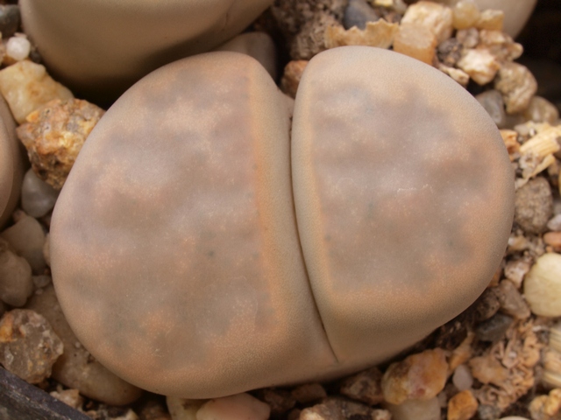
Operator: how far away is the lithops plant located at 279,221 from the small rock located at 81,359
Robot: approximately 1.5 cm
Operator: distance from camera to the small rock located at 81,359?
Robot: approximately 5.6 cm
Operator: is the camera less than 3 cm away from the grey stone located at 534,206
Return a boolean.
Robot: false
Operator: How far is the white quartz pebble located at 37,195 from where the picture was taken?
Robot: approximately 5.8 cm
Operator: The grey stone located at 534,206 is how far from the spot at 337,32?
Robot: approximately 1.7 cm
